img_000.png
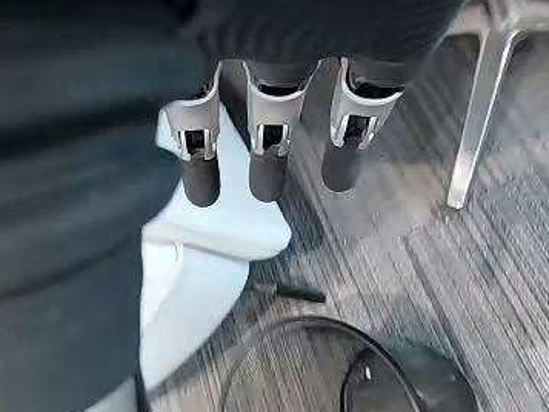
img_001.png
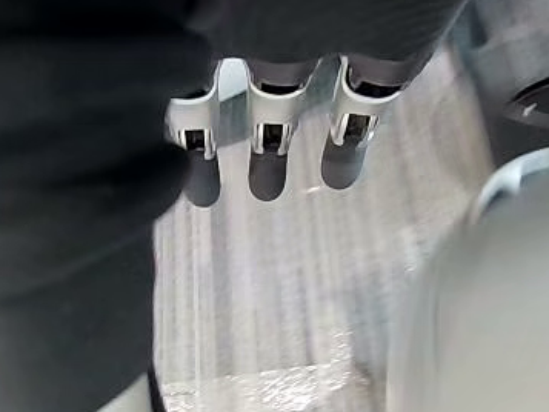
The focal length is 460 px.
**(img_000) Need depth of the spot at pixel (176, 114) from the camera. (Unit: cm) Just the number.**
13.0

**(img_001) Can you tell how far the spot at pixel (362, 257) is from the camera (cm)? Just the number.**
62.8

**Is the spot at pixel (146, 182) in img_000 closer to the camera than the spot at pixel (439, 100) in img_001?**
Yes

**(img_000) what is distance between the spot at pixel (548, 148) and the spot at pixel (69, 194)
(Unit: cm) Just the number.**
63.6

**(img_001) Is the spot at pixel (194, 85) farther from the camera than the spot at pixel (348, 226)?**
No

